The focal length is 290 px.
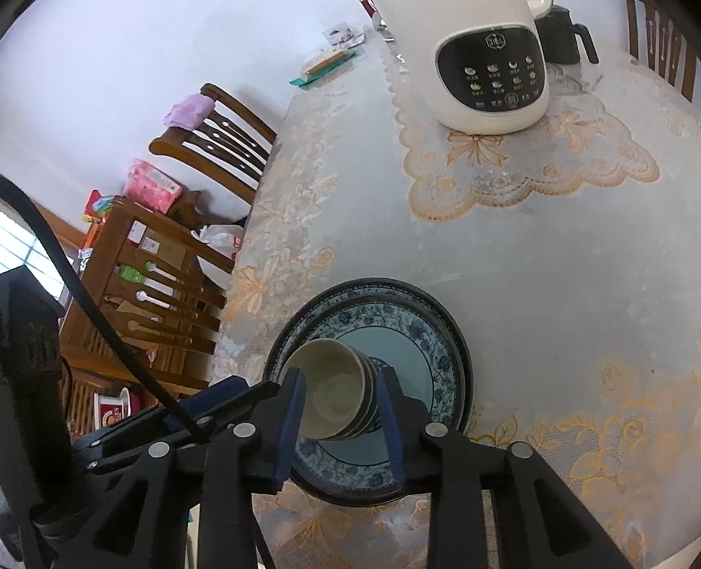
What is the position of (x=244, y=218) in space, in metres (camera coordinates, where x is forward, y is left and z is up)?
(1.751, 0.686, 0.435)

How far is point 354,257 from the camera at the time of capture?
282 mm

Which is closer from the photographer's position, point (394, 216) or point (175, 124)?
point (394, 216)

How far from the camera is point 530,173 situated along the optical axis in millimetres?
225

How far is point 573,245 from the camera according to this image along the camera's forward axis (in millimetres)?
178

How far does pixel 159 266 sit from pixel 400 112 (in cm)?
59.9

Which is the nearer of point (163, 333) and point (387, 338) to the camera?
point (387, 338)

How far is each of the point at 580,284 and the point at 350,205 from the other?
0.25 meters

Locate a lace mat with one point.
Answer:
(529, 174)

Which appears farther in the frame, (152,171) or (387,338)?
(152,171)

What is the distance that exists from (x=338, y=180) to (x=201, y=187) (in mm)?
1488

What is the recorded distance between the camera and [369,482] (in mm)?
156

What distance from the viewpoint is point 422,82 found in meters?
0.25

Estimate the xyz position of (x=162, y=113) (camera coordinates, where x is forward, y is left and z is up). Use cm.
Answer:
(103.8, 93.6, 88.6)

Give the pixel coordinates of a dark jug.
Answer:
[562,35]

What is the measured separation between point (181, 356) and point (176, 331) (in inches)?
34.14

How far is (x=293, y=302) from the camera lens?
0.30m

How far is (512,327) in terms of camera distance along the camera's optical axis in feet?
0.59

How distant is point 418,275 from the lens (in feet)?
0.78
